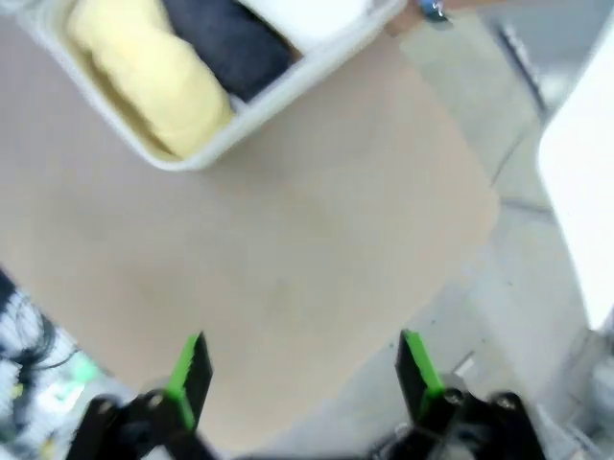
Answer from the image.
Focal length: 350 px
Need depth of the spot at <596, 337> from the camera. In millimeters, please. Approx. 2132 mm
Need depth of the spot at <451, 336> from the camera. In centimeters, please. Approx. 168.6 cm
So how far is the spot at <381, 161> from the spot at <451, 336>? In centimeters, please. Approx. 155.0 cm
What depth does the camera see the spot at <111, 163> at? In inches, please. Approx. 14.3 in
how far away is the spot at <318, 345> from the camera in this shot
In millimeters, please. Approx. 472 mm
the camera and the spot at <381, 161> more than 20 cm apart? Yes
